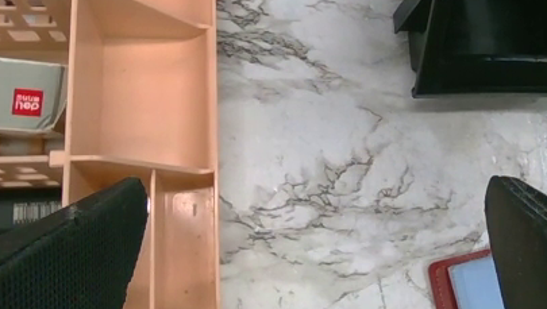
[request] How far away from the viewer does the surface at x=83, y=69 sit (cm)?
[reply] 28.1 centimeters
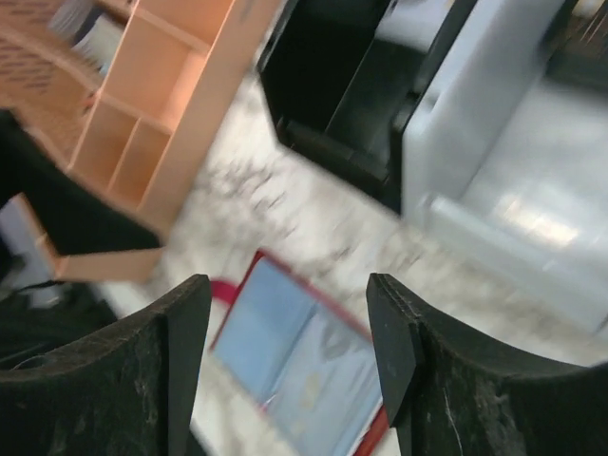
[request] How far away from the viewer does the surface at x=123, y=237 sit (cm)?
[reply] 27.7 centimeters
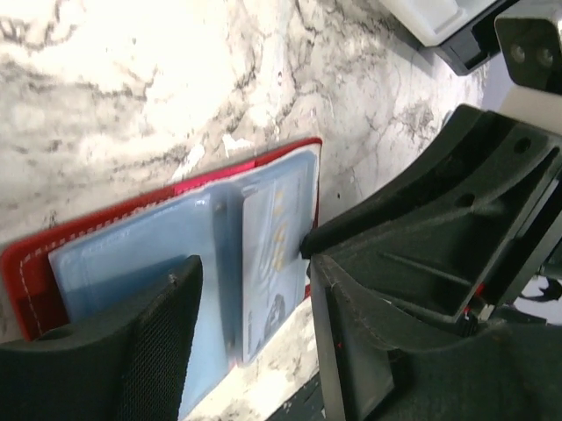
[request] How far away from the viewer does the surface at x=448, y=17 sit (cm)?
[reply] 24.4 centimeters
